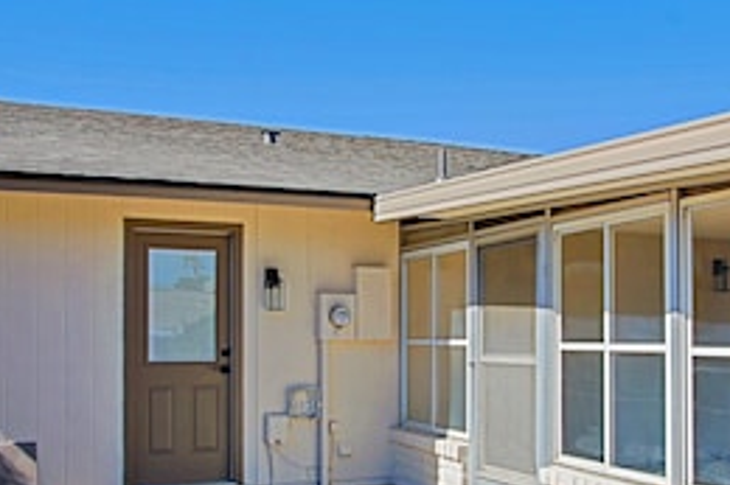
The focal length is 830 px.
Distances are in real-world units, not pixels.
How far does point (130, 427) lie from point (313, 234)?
7.86 ft

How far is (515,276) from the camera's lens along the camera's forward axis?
6400 millimetres

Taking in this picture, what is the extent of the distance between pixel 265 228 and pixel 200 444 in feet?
6.80

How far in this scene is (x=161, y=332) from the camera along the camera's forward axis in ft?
24.6

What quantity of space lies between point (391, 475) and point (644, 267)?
149 inches

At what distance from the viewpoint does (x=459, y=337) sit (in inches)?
280

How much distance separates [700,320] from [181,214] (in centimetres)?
454

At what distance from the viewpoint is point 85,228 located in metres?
7.06

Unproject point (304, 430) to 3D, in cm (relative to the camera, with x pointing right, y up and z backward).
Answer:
(-56, -177, -766)

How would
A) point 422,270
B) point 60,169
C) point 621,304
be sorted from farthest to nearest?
1. point 422,270
2. point 60,169
3. point 621,304

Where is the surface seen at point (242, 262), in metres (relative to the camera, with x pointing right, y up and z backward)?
(-1.10, -0.20, -7.58)

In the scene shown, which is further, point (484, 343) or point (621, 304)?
point (484, 343)

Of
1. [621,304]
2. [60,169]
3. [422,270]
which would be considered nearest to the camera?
[621,304]

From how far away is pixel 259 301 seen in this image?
7.58 metres

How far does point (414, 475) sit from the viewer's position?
7.49 metres

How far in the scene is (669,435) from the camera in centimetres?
472

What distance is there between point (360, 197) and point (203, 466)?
286 centimetres

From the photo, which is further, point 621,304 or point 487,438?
point 487,438

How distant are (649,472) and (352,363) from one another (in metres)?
3.50

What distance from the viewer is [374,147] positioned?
11349 millimetres

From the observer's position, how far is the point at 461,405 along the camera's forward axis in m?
7.02

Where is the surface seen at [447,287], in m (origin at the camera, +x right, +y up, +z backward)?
(0.73, -0.42, -7.35)
